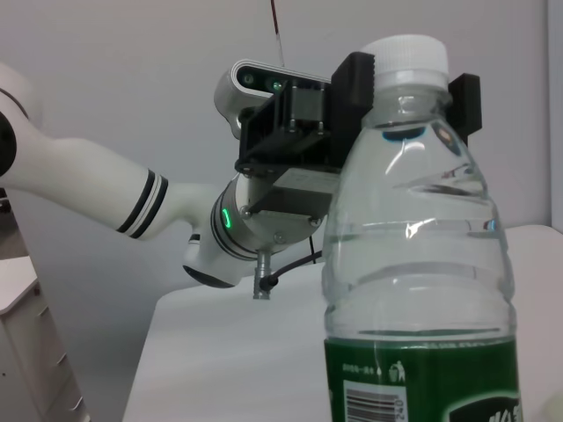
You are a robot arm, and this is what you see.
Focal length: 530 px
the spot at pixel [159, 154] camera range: 0.73 m
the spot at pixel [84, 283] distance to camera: 0.78 m
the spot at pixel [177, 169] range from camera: 0.74 m
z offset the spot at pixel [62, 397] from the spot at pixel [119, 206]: 1.15 m
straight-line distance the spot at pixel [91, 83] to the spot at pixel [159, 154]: 0.12 m
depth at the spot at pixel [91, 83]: 0.69 m
